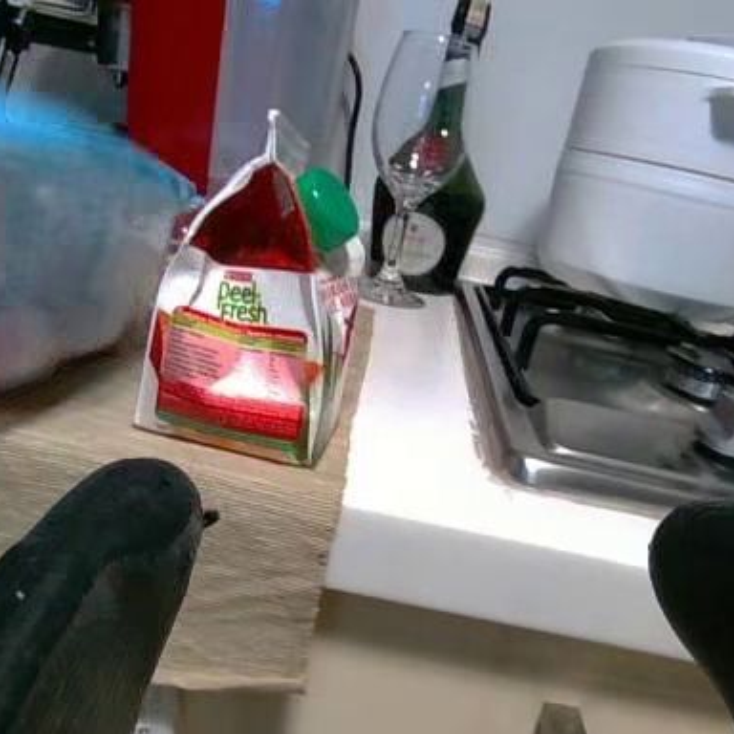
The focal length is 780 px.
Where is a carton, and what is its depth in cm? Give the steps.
Pixel: (247, 325)
Edge pixels: (228, 450), (290, 125)
Span in pixels = sqrt((290 - 228)^2 + (450 - 125)^2) = 331 px
Physical span: about 11.0 cm
Depth = focal length * physical span / span in pixels = 780 * 11.0 / 331 = 25.9 cm
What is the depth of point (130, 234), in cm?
26.6
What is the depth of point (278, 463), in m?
0.268
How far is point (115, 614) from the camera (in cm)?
7.4
